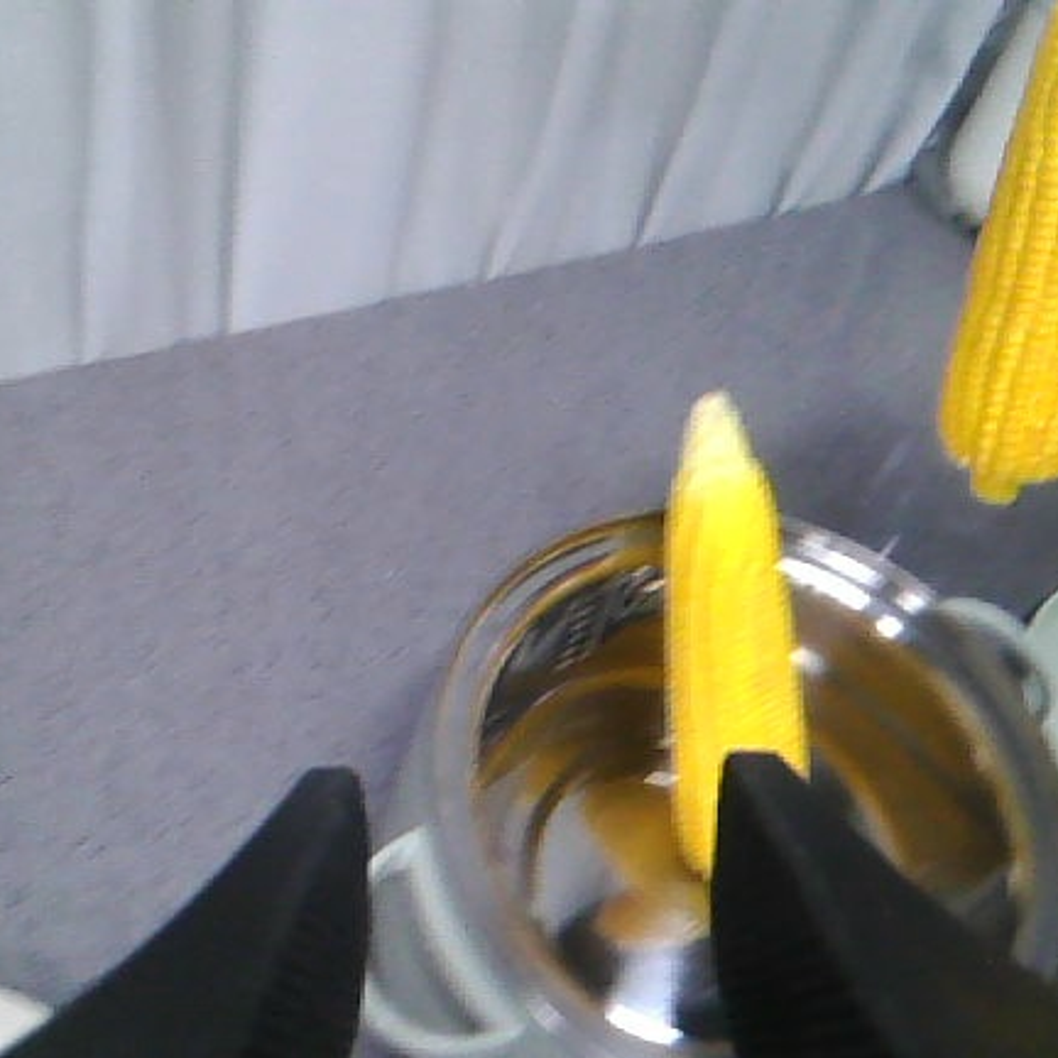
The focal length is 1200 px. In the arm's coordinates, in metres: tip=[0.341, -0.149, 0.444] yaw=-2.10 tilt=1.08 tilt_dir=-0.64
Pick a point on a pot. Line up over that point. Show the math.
Pot: pixel (542, 990)
Going straight down, the gripper lands: below the picture
Gap right in the picture ~ 0.051 m
Gap up in the picture ~ 0.071 m
Picture right, in the arm's axes = (cos(yaw), sin(yaw)) = (cos(-2.10), sin(-2.10)) = (-0.505, -0.863)
Picture up, in the arm's axes = (-sin(yaw), cos(yaw)) = (0.863, -0.505)
Move = gap right * picture right + gap up * picture up = 0.051 * (-0.505, -0.863) + 0.071 * (0.863, -0.505) = (0.036, -0.080) m
New position = tip + move = (0.341, -0.149) + (0.036, -0.080) = (0.377, -0.229) m
Distance to move = sqrt(0.036**2 + (-0.080)**2) = 0.088 m
Lined up already (within 0.02 m)? 0.088 >= 0.02, so no
